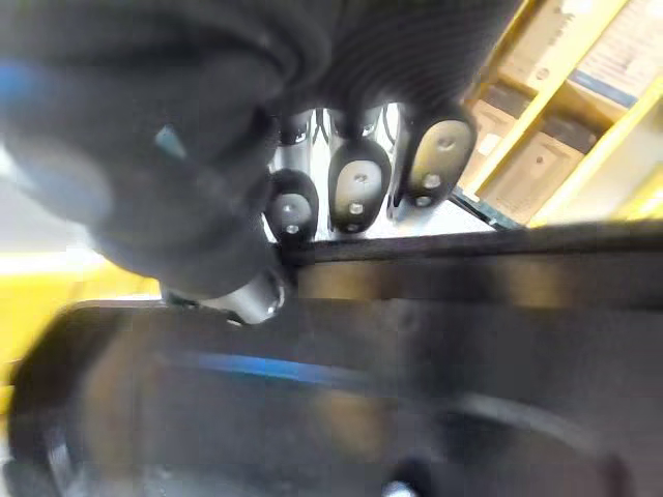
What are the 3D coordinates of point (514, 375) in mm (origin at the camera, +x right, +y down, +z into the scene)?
(67, 40, 110)

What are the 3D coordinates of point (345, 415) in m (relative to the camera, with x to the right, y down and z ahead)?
(0.011, 0.077, 0.155)

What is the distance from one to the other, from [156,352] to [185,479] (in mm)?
74

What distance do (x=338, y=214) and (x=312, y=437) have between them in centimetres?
11.3

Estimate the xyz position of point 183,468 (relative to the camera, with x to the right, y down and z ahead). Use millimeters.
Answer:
(-81, 121, 183)

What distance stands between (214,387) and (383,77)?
0.552ft

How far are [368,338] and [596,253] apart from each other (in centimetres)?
8.1

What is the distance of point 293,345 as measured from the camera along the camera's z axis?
0.493 ft

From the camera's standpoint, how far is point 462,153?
8.8 cm

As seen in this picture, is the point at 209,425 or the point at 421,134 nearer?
the point at 421,134

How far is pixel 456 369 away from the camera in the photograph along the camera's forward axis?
0.12 metres

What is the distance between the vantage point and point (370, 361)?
0.14m

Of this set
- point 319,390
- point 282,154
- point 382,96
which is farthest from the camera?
point 319,390

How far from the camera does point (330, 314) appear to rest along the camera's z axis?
132mm

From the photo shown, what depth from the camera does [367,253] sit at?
0.11m

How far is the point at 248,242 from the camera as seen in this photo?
74 mm

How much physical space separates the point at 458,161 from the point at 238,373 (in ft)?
0.47

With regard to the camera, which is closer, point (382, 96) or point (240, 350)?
point (382, 96)

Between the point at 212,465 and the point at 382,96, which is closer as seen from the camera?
the point at 382,96

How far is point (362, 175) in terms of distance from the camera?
0.10 metres

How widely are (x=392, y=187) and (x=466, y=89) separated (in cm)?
3.4

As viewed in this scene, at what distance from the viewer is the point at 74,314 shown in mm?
210

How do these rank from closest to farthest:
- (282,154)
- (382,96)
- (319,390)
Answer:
1. (382,96)
2. (282,154)
3. (319,390)
